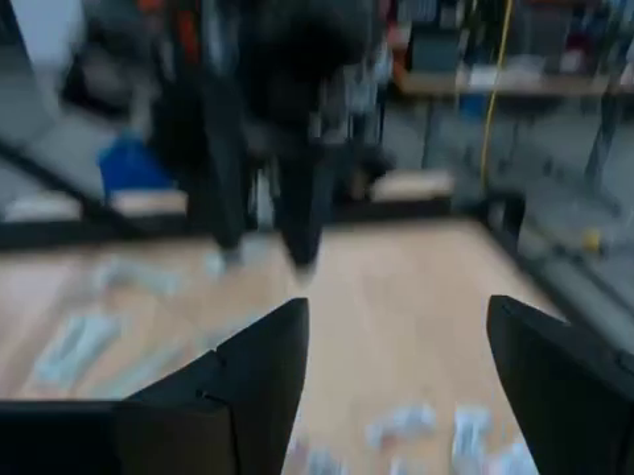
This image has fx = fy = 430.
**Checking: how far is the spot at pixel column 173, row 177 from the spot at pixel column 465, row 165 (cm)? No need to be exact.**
Roughly 332 cm.

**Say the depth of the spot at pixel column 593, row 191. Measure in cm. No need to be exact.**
Roughly 272 cm.

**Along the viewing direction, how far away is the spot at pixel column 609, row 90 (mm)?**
2210 mm from the camera.

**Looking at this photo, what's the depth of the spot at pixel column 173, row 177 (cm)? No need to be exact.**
Roughly 22 cm from the viewpoint.

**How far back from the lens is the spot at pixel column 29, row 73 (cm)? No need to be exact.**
Roughly 575 cm from the viewpoint.

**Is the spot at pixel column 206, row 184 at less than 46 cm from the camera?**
Yes

